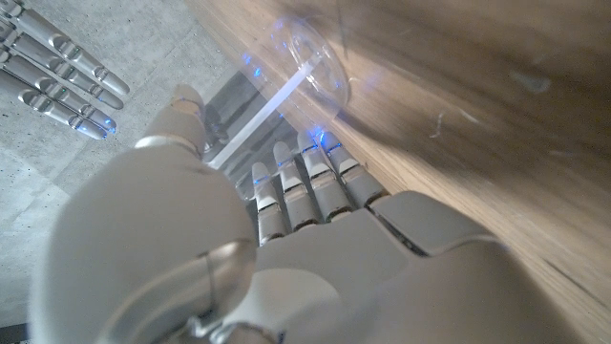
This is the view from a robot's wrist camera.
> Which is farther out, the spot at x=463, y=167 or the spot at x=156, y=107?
spot at x=156, y=107
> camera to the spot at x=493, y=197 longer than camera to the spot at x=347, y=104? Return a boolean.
False
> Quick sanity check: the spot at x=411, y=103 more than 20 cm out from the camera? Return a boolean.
False
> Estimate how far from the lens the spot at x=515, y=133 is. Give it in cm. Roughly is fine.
7
